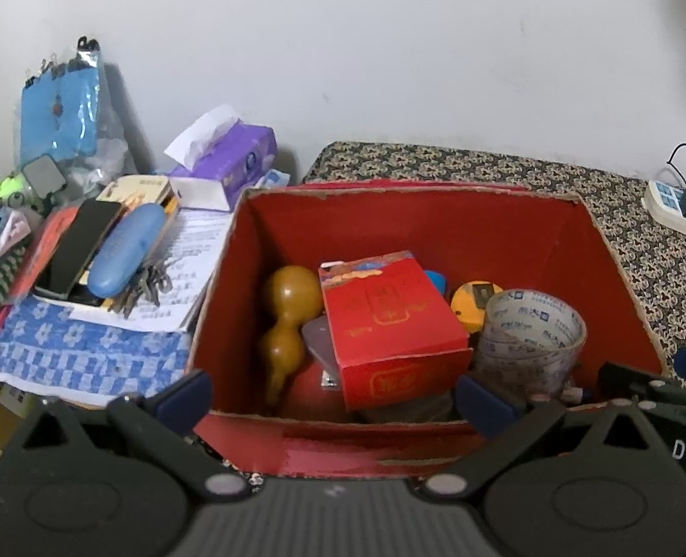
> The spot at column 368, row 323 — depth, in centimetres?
24.1 cm
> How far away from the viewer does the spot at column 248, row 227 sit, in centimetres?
29.8 cm
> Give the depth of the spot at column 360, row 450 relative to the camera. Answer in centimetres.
19.7 cm
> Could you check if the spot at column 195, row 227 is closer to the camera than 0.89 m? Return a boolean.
true
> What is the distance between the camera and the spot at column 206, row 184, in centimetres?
46.8 cm
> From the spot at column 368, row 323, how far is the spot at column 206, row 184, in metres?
0.338 m
